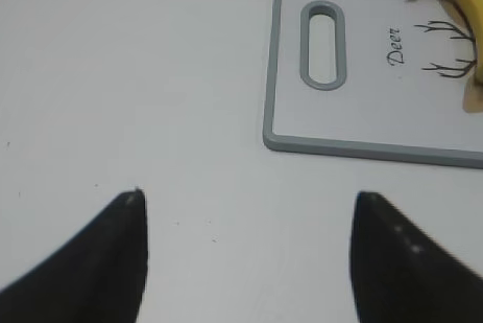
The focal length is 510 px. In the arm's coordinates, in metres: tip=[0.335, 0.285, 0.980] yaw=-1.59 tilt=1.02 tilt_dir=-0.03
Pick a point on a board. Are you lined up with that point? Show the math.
Board: at (371, 110)
Spot straight below the gripper: below the picture
Error right in the picture ~ 0.109 m
Error up in the picture ~ 0.199 m
Picture right, in the arm's axes = (cos(yaw), sin(yaw)) = (cos(-1.59), sin(-1.59)) = (-0.019, -1.000)
Picture up, in the arm's axes = (-sin(yaw), cos(yaw)) = (1.000, -0.019)
Move = error right * picture right + error up * picture up = 0.109 * (-0.019, -1.000) + 0.199 * (1.000, -0.019) = (0.197, -0.113) m
Target = tip + move = (0.335, 0.285) + (0.197, -0.113) = (0.532, 0.172) m
Length of the move = sqrt(0.197**2 + (-0.113)**2) = 0.227 m
Lined up (within 0.02 m)? 0.227 >= 0.02, so no
